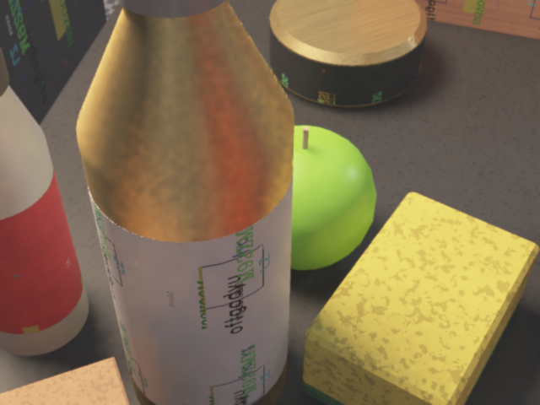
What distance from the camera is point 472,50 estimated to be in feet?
1.54

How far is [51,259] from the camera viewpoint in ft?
0.96

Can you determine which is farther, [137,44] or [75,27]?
[75,27]

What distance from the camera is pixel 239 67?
20.3cm

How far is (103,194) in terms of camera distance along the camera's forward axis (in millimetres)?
219

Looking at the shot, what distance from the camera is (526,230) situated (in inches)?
14.58

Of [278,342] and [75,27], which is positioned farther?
[75,27]

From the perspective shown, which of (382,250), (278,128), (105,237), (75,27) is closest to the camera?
(278,128)

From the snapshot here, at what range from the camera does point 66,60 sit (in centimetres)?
94.0

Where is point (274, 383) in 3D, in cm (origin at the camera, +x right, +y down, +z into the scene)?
(0.2, 6.7, 29.6)

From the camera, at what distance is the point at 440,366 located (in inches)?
10.80

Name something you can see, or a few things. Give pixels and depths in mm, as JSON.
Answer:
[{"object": "can", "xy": [347, 49], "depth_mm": 410}]

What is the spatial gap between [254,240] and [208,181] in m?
0.03

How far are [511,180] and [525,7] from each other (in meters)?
0.13

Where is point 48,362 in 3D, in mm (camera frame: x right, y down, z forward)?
(-88, 64, 321)

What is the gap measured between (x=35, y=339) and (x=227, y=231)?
0.437ft

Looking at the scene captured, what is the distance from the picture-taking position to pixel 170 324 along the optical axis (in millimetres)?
248
